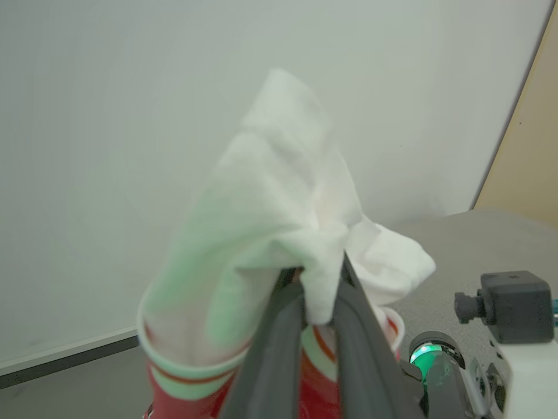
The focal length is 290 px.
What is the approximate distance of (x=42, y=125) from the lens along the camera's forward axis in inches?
20.07

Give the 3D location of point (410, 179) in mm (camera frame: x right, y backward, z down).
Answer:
(534, -1106, -123)

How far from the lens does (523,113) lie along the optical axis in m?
1.214

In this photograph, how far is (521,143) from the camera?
1.249m

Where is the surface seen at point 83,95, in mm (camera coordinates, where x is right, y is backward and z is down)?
(-337, -524, -197)

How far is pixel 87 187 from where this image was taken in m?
0.576

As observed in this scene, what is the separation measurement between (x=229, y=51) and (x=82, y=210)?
43.4 centimetres

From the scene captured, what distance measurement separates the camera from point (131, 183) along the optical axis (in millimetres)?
614

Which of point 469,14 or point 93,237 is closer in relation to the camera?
point 93,237

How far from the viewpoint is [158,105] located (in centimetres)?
58.7

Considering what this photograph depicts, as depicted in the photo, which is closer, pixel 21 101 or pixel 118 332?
pixel 21 101

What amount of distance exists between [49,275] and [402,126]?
106.0 cm

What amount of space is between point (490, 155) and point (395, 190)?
79.5 cm

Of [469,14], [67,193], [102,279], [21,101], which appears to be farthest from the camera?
[469,14]

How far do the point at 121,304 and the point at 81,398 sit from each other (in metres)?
0.223

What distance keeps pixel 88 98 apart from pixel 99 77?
0.040 meters

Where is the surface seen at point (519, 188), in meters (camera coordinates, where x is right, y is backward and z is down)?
(1.195, -1.270, -0.107)

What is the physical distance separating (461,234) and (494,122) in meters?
0.864

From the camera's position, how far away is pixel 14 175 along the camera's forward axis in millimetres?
514

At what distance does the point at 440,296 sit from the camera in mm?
534

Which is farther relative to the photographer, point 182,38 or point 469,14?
point 469,14

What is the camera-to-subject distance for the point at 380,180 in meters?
1.013

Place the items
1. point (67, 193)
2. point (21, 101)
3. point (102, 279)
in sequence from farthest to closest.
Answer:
point (102, 279), point (67, 193), point (21, 101)
